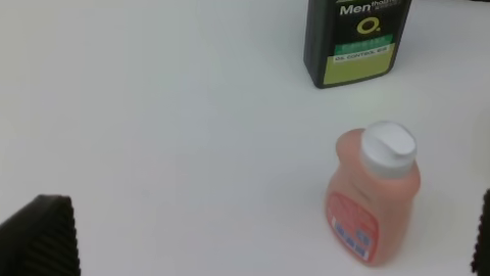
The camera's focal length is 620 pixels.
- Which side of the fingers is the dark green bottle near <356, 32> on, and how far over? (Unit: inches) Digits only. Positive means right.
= 2.9
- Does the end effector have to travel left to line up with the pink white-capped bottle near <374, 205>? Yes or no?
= no
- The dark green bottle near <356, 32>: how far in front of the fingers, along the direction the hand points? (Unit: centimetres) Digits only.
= 35.0
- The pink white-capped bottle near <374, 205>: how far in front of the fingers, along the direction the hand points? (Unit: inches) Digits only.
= 8.5
